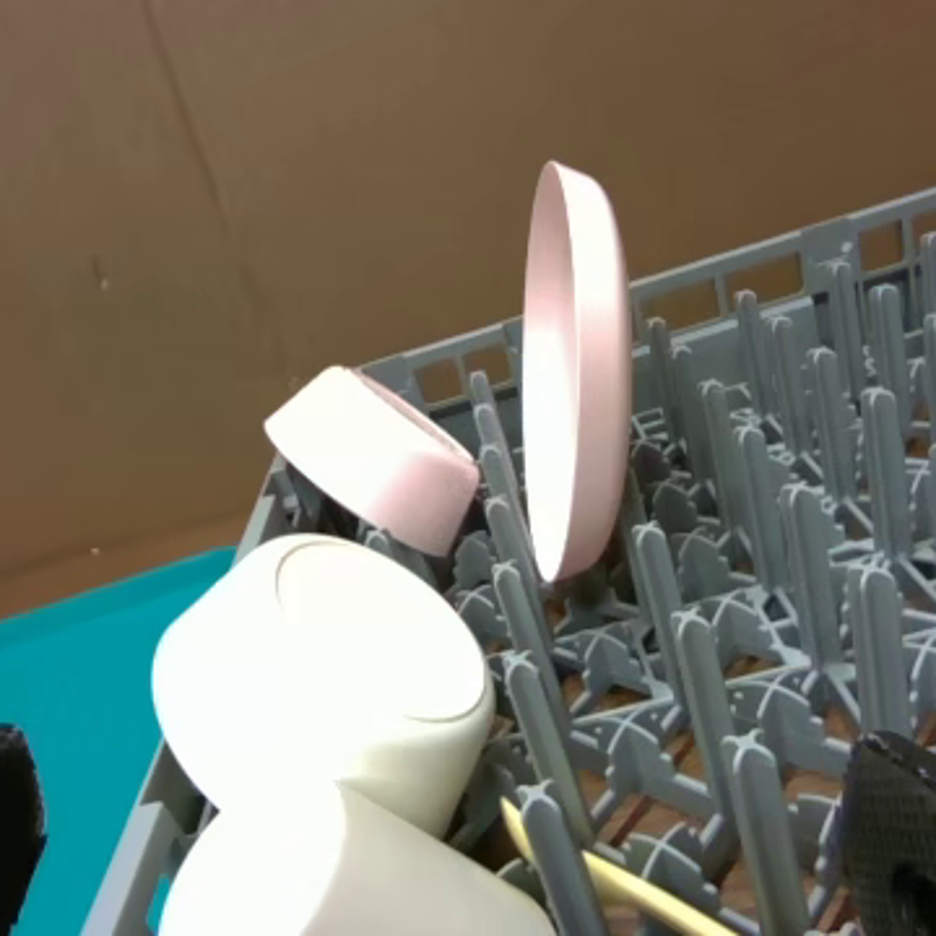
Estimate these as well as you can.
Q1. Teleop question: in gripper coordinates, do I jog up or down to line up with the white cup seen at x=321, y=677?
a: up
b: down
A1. b: down

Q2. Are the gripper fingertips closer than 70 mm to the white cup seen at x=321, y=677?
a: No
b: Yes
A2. a: No

